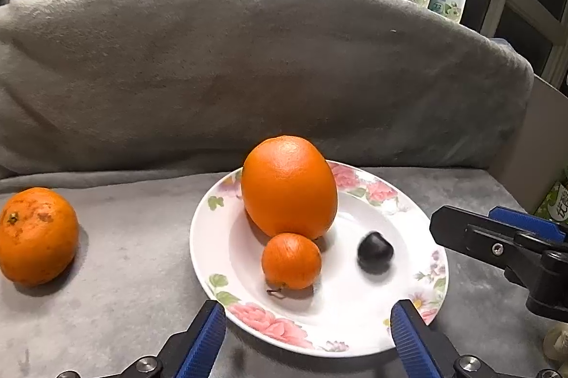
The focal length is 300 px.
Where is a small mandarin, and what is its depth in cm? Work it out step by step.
Pixel: (291, 261)
Opposite edges: (261, 262), (321, 262)
Apparent size = 321 − 261 = 60 px
Physical size ≈ 3.7 cm
Distance = focal length × physical size / apparent size = 300 × 3.7 / 60 = 18.5 cm
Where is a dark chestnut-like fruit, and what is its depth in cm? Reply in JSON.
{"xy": [375, 251], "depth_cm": 20.9}
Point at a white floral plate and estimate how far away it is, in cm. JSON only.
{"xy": [353, 332], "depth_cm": 16.2}
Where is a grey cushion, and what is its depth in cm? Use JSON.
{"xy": [217, 64], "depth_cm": 20.0}
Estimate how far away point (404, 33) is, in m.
0.23
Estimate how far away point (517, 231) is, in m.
0.10
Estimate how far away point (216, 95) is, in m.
0.22
